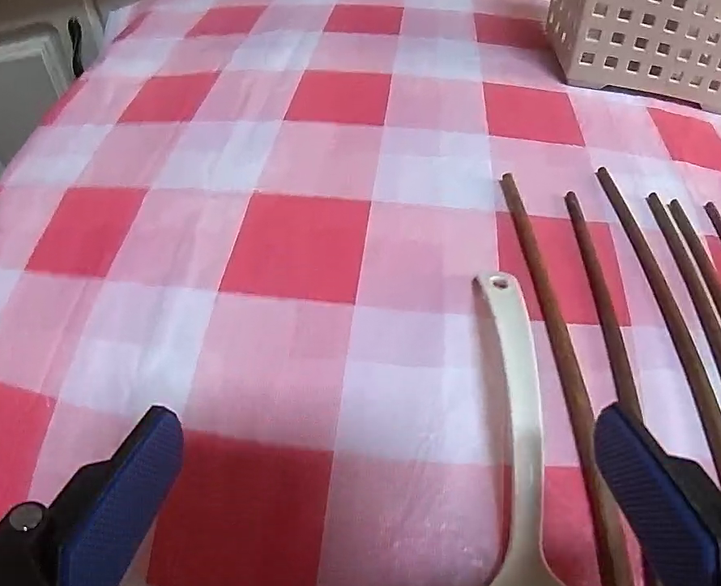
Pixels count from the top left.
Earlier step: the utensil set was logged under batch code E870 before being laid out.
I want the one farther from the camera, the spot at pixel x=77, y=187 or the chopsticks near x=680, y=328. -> spot at pixel x=77, y=187
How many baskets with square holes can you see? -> Just one
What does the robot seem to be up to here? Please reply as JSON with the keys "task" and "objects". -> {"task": "handling or sorting utensils", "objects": ["thin brown sticks like chopsticks", "pale utensil with a hole in its handle", "basket with square holes"]}
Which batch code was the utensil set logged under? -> E870
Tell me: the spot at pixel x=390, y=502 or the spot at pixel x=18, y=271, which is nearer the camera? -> spot at pixel x=390, y=502
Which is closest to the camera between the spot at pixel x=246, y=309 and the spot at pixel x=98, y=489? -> spot at pixel x=98, y=489
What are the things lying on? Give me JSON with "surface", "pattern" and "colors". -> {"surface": "table covered with a cloth", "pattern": "checked", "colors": ["red", "pink", "white"]}
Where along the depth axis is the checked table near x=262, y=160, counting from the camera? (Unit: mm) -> 243
